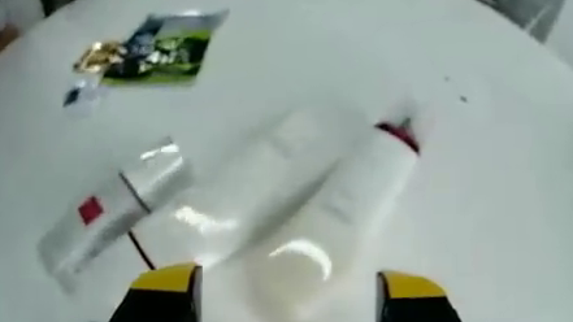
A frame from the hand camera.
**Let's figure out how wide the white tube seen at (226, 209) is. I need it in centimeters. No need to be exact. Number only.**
5

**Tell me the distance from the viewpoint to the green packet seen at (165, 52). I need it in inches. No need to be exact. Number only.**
11

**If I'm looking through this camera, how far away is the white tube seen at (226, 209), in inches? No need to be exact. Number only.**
6

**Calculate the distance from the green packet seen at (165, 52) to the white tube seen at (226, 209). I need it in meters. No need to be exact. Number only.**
0.21

